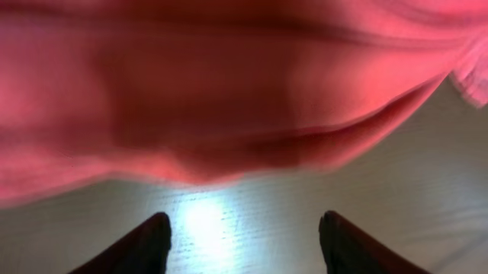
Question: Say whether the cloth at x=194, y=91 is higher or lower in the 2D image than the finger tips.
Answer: higher

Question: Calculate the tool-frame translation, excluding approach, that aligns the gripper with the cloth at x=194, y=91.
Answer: left 2.8 cm, up 3.5 cm

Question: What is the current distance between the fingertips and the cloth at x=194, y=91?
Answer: 7.6 cm

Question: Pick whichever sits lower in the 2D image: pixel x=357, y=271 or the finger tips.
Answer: pixel x=357, y=271

